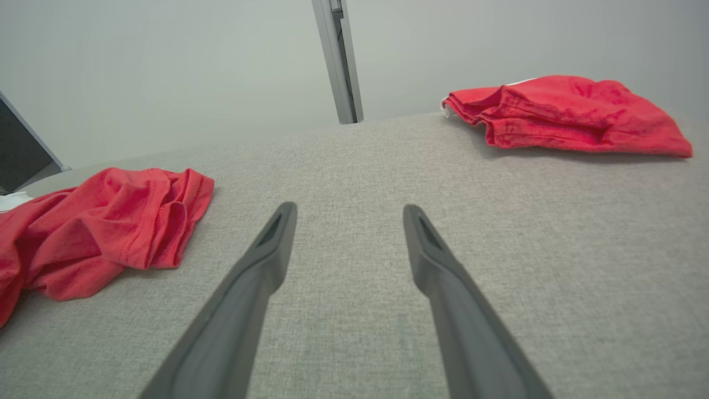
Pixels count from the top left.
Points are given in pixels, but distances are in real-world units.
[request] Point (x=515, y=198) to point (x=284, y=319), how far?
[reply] 18.0 cm
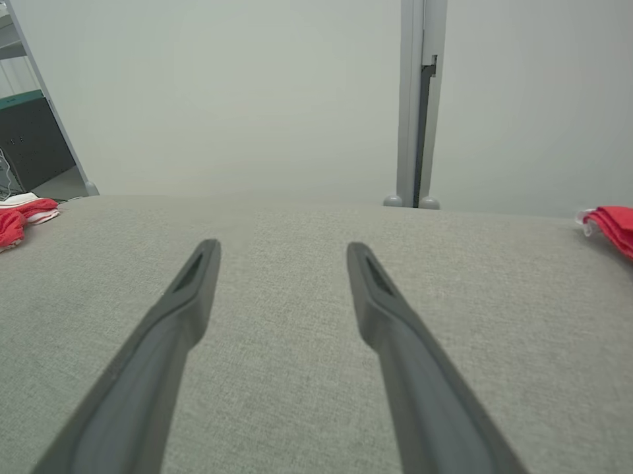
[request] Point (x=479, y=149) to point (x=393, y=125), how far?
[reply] 15.7 cm
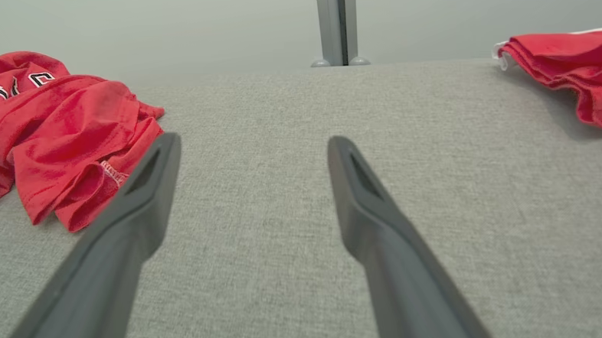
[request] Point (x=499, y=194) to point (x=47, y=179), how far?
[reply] 28.5 cm
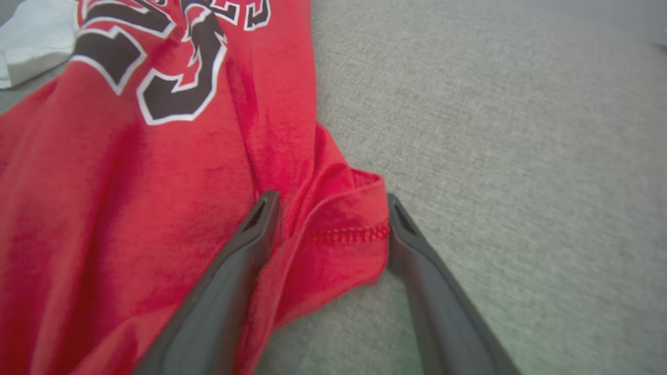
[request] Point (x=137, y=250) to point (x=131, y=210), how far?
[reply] 1.6 cm
